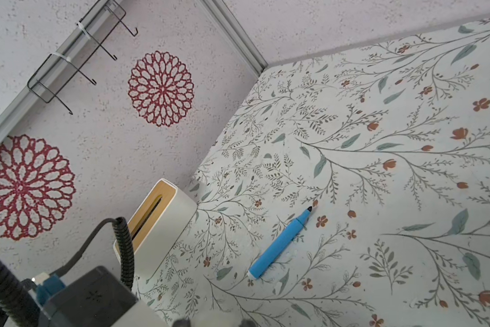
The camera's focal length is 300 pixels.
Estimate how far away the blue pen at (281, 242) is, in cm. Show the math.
Real span ≈ 12.1 cm
Edges: (251, 277), (312, 207)
Span in the image = √((312 − 251)² + (277 − 207)²) = 93 px
Depth = focal length × real span / span in the image = 300 × 12.1 / 93 = 39.0 cm
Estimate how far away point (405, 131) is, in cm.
37.9
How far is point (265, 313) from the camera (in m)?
0.370
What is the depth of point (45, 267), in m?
0.668
